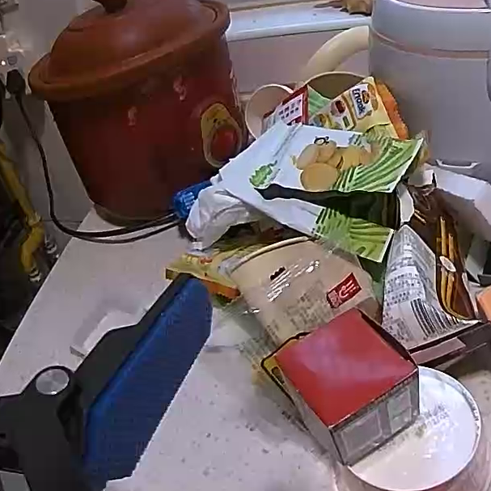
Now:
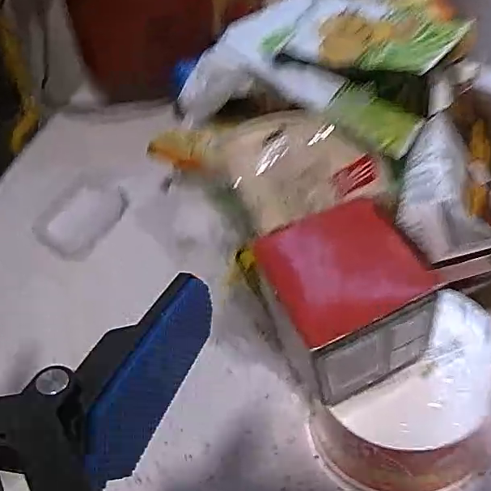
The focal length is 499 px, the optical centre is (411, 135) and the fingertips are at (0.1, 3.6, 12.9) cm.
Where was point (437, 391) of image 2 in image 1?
[429, 445]
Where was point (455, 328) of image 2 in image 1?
[437, 396]
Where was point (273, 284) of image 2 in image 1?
[293, 381]
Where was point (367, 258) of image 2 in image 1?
[363, 350]
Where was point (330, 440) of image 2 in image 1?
out of view
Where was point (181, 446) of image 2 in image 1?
out of view
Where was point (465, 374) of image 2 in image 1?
[450, 430]
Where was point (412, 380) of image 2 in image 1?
[409, 440]
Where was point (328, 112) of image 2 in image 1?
[314, 233]
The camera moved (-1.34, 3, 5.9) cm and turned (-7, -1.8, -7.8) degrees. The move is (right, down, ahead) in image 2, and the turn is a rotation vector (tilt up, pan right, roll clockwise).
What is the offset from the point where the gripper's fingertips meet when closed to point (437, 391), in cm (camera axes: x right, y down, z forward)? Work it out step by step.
Match in image 1: (429, 445)
Lens distortion: too large to triangulate
Depth by eye ≈ 18.0 cm
Right of the camera ≈ 1.0 cm
Down from the camera ≈ 10.2 cm
From the fingertips = (right, down, depth) - fingertips = (1.0, 10.2, 18.0) - (0.1, 3.6, 12.9) = (0.9, 6.6, 5.1) cm
Between the fingers? no
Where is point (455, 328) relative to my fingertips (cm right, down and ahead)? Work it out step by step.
Match in image 1: (437, 396)
Lens distortion: too large to triangulate
Depth by eye ≈ 20.2 cm
Right of the camera ≈ 1.9 cm
Down from the camera ≈ 8.2 cm
From the fingertips = (right, down, depth) - fingertips = (1.9, 8.2, 20.2) - (0.1, 3.6, 12.9) = (1.8, 4.6, 7.3) cm
Between the fingers? no
